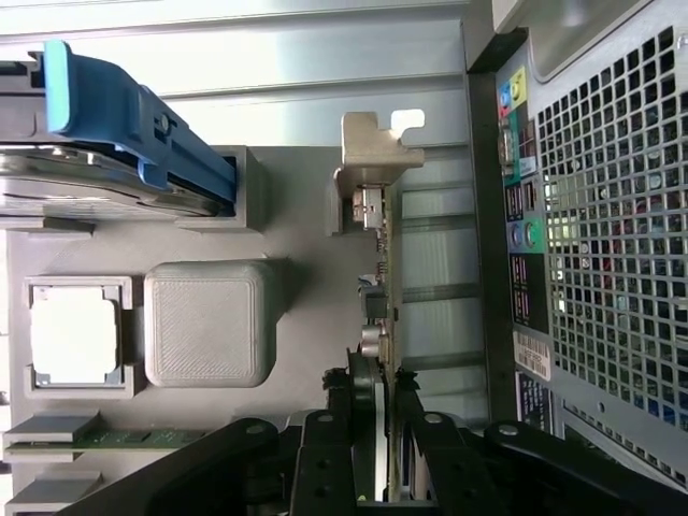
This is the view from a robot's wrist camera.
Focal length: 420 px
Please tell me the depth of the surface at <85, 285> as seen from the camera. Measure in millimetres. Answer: 221
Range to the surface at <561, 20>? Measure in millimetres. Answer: 178
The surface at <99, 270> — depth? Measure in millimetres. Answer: 231
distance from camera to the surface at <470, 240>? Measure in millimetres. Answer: 241
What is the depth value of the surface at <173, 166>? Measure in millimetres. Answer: 121
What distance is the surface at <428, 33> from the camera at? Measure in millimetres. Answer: 236
